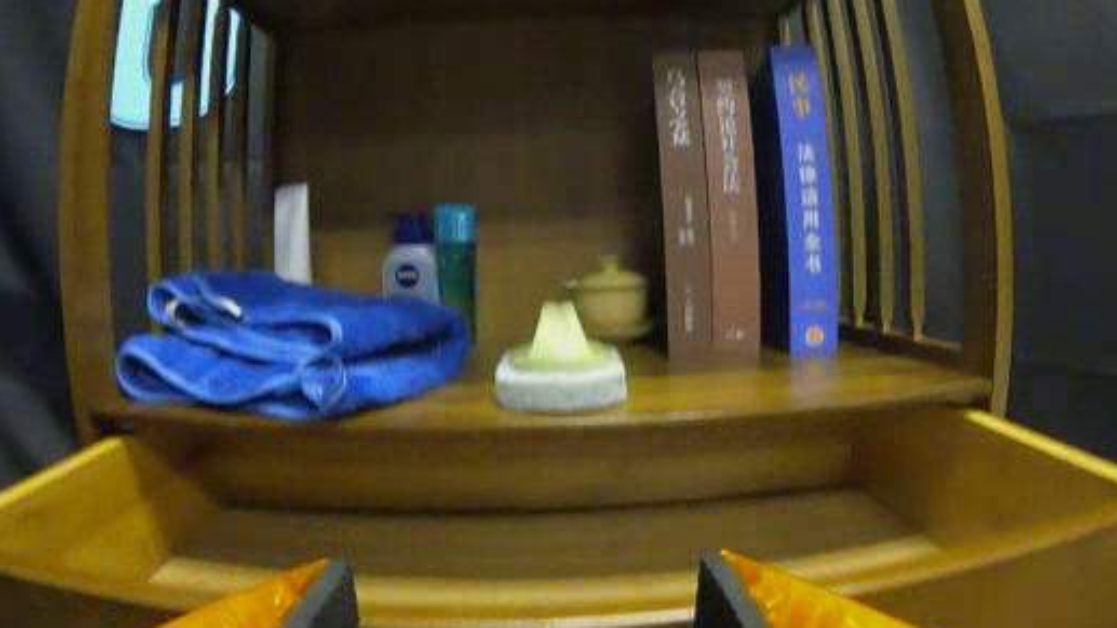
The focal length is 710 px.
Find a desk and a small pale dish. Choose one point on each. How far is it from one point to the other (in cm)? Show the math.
Desk: at (733, 393), depth ≈ 39.2 cm
Small pale dish: at (558, 367), depth ≈ 38.1 cm
Gap in the image plane ≈ 10.4 cm
Depth gap = 39.2 - 38.1 = 1.1 cm
Straight-line distance = sqrt(gap in the image plane^2 + depth gap^2) = sqrt(10.4^2 + 1.1^2) = 10.5 cm
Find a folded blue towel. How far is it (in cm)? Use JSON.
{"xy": [288, 344], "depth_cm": 38.7}
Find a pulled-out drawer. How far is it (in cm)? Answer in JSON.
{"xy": [547, 568], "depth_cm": 37.6}
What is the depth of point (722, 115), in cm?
52.8
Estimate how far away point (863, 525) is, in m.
0.40
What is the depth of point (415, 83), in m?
0.69
